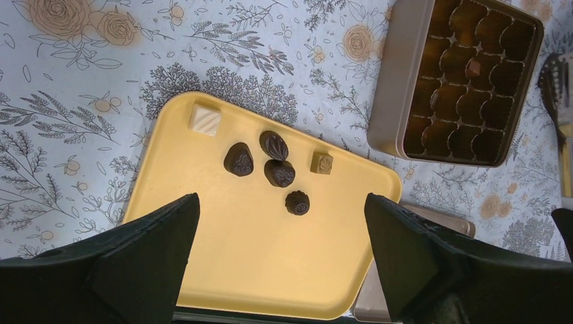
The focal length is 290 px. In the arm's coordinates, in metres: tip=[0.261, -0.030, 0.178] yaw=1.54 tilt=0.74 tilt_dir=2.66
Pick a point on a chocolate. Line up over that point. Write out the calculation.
Chocolate: at (237, 162)
Going straight down, the gripper lands at: (226, 150)
Gap right in the picture ~ 0.008 m
Gap up in the picture ~ -0.011 m
Picture right, in the arm's axes = (cos(yaw), sin(yaw)) = (cos(1.54), sin(1.54)) = (0.031, 1.000)
Picture up, in the arm's axes = (-sin(yaw), cos(yaw)) = (-1.000, 0.031)
Move = gap right * picture right + gap up * picture up = 0.008 * (0.031, 1.000) + (-0.011) * (-1.000, 0.031) = (0.011, 0.008) m
Target = tip + move = (0.261, -0.030) + (0.011, 0.008) = (0.272, -0.022) m
Length of the move = sqrt(0.011**2 + 0.008**2) = 0.014 m
Already lined up (within 0.02 m)? 0.014 < 0.02, so yes
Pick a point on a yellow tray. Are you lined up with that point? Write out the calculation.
Yellow tray: at (279, 263)
Going straight down, the gripper lands at: (226, 150)
Gap right in the picture ~ 0.058 m
Gap up in the picture ~ -0.144 m
Picture right, in the arm's axes = (cos(yaw), sin(yaw)) = (cos(1.54), sin(1.54)) = (0.031, 1.000)
Picture up, in the arm's axes = (-sin(yaw), cos(yaw)) = (-1.000, 0.031)
Move = gap right * picture right + gap up * picture up = 0.058 * (0.031, 1.000) + (-0.144) * (-1.000, 0.031) = (0.146, 0.054) m
Target = tip + move = (0.261, -0.030) + (0.146, 0.054) = (0.407, 0.024) m
Length of the move = sqrt(0.146**2 + 0.054**2) = 0.156 m
Lined up (within 0.02 m)? 0.156 >= 0.02, so no
